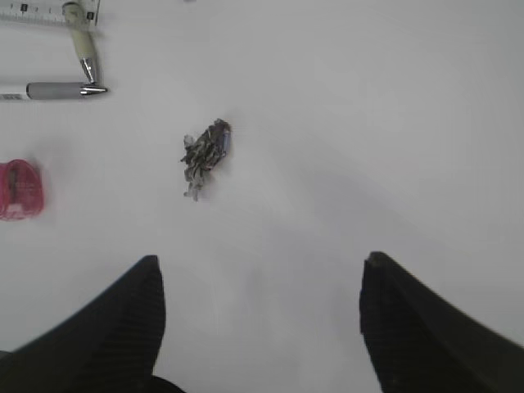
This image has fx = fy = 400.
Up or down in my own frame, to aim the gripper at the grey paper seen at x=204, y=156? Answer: Down.
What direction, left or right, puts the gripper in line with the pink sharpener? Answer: Left.
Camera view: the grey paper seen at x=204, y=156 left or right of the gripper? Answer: Left.
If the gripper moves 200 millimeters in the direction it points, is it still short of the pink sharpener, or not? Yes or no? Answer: No.
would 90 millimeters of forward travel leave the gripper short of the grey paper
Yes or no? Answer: Yes.
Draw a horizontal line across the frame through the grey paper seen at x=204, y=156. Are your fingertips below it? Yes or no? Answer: Yes.
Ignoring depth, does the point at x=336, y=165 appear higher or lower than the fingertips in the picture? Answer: Higher.
